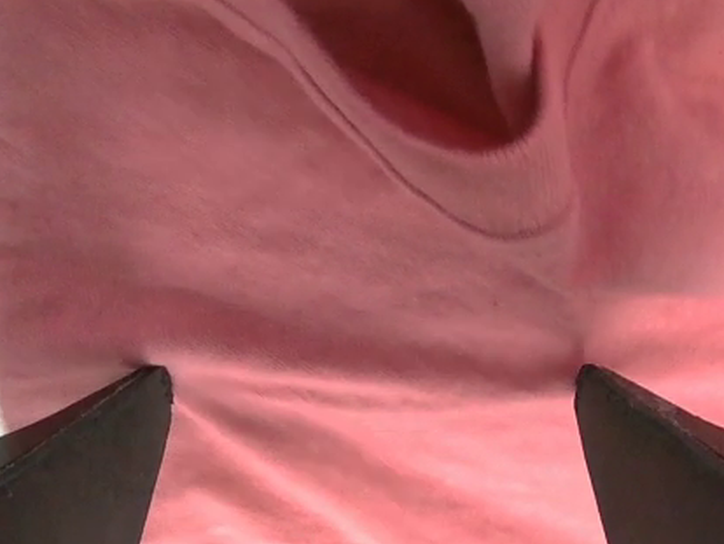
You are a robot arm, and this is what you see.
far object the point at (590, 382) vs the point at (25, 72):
point at (590, 382)
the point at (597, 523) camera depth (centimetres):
18
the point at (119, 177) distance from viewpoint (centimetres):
12
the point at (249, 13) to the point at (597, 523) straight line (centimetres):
15
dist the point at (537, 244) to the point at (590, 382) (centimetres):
3
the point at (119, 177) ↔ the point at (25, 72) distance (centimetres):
2
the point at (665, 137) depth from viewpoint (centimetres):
13
